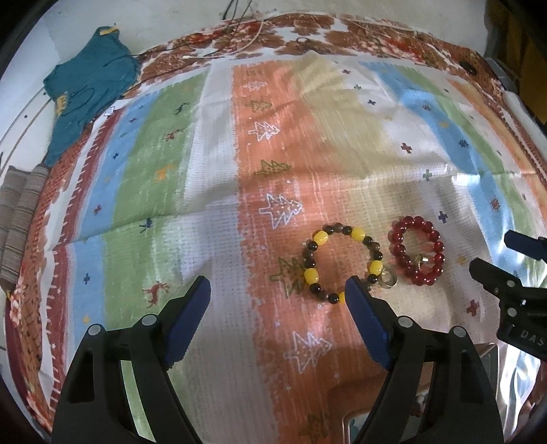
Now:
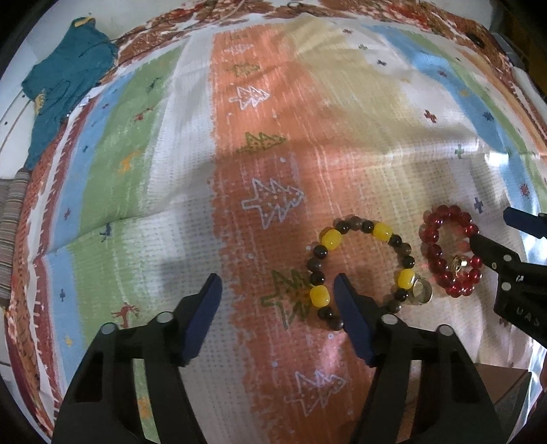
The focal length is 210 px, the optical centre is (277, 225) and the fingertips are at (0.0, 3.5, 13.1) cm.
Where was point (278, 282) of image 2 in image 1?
[282, 265]
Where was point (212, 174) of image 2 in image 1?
[237, 188]
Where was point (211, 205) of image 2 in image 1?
[237, 210]
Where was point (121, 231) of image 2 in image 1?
[163, 224]
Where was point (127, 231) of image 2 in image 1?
[168, 224]
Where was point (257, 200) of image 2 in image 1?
[270, 208]
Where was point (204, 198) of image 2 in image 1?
[232, 204]
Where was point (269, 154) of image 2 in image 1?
[279, 177]
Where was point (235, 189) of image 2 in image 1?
[254, 200]
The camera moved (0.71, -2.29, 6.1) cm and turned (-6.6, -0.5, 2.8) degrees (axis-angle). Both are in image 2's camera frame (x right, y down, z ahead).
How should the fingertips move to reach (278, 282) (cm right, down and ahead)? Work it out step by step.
In image 1: (282, 265)
Lens distortion: small
Corrected for the turn = (282, 265) rotated by (6.6, 0.5, -2.8) degrees = (285, 240)
Shift in y = 240 - 282 = -42 px
Pixels from centre = 240 - 225 = 15 px
Depth = (focal length * move down - pixels from centre * move ahead) / shift = (210 * (-2.29) - 15 * 6.1) / (-42) = (-480.9 - 91.5) / (-42) = -572.4 / (-42) = 13.6 cm
Right of the camera = (x - centre x) * depth / focal length = (278 - 277) * 13.6 / 210 = 0.1 cm
Down from the camera = (y - centre y) * depth / focal length = (282 - 225) * 13.6 / 210 = 3.7 cm
Offset = (right, down, depth) - fingertips = (0.1, 3.7, 13.6) - (0.0, 3.5, 13.1) = (0.1, 0.2, 0.5) cm
Between the fingers? yes
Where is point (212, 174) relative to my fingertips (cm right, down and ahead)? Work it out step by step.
In image 1: (237, 188)
Lens distortion: too large to triangulate
Depth: about 15.0 cm
Right of the camera: about -4.9 cm
Down from the camera: about -3.8 cm
Offset = (right, down, depth) - fingertips = (-4.9, -3.8, 15.0) - (0.0, 3.5, 13.1) = (-4.9, -7.3, 1.9) cm
Between the fingers? no
